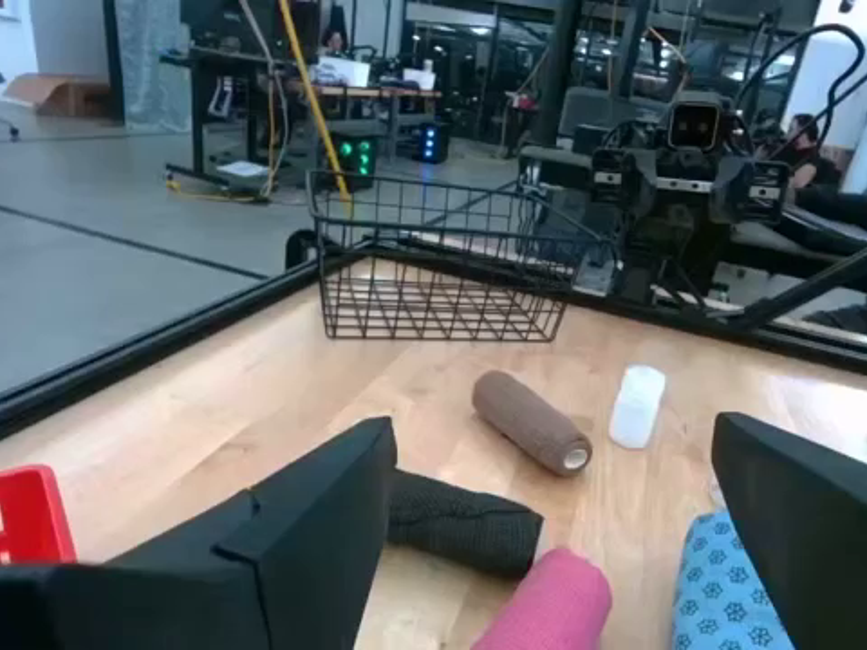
Compared with panning right, does panning the camera left carry more or less chance of the cloth at (x=725, y=620) blocking the middle of the view? Answer: less
If you kept only the pixel columns with index below width / 2, would the part of the cloth at (x=725, y=620) still be visible? Answer: no
